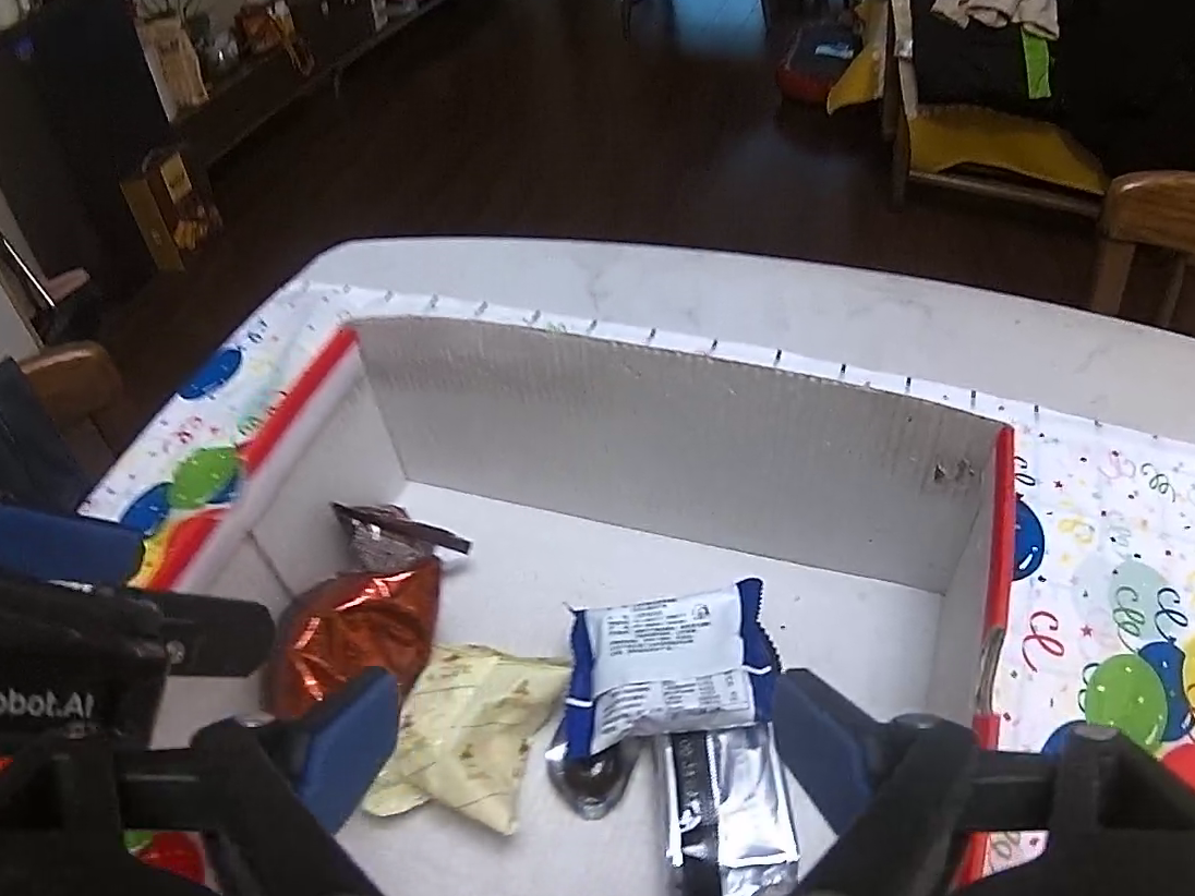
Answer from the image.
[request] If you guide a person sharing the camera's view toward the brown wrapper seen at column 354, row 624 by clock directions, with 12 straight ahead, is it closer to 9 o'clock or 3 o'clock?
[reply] 9 o'clock
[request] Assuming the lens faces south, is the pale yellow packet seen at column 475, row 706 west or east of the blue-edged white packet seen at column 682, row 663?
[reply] east
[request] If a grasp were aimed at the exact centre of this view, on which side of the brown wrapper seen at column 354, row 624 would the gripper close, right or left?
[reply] right
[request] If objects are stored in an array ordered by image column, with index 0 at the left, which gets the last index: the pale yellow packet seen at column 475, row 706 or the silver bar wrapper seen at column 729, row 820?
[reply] the silver bar wrapper
